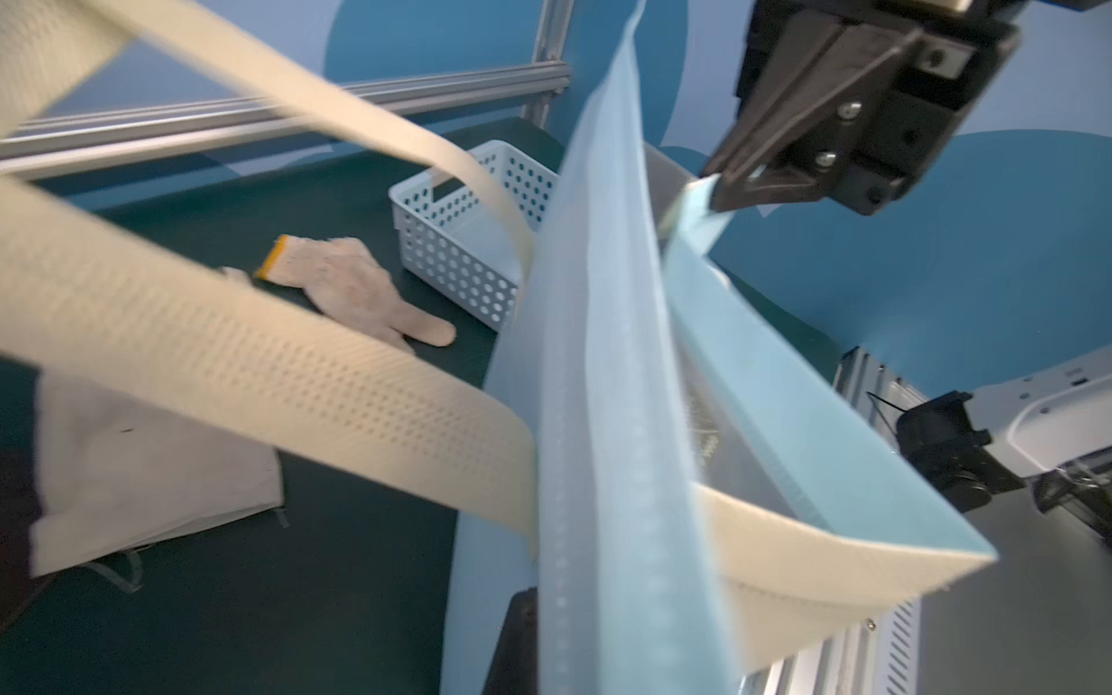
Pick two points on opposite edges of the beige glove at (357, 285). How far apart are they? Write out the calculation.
Real span ≈ 20.1 cm
Edges: (277, 240), (453, 340)
Apparent span = sqrt((453 - 277)^2 + (340 - 240)^2) = 202 px
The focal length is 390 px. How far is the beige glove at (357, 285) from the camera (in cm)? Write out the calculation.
Distance from the camera = focal length * real span / apparent span = 390 * 20.1 / 202 = 38.8 cm
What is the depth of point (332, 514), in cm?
29.3
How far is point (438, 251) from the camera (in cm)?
39.9
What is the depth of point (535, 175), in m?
0.512
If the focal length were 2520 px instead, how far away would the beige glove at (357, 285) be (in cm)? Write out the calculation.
Distance from the camera = focal length * real span / apparent span = 2520 * 20.1 / 202 = 250.8 cm
